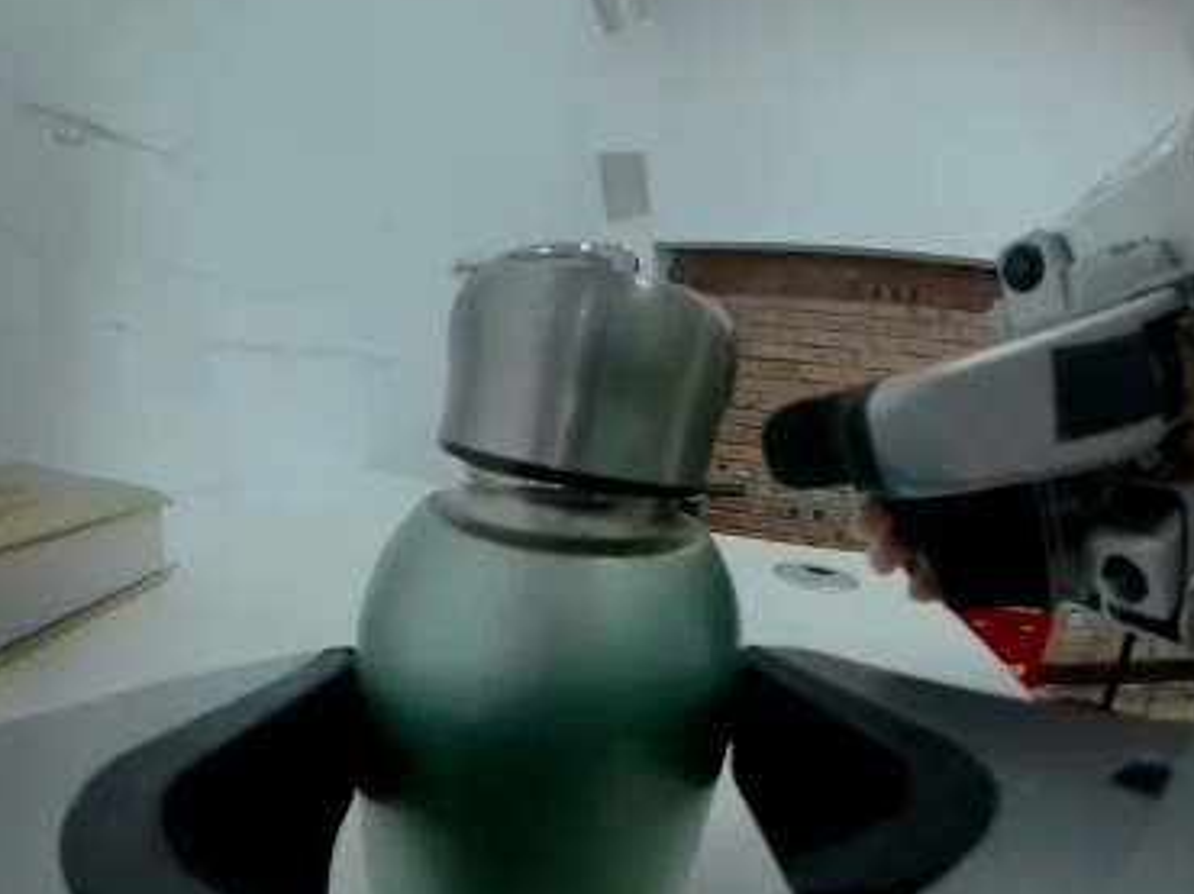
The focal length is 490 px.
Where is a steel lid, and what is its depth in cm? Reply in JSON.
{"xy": [582, 366], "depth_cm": 8.4}
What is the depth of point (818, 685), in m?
0.082
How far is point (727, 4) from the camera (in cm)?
149.9
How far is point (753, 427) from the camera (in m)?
1.688
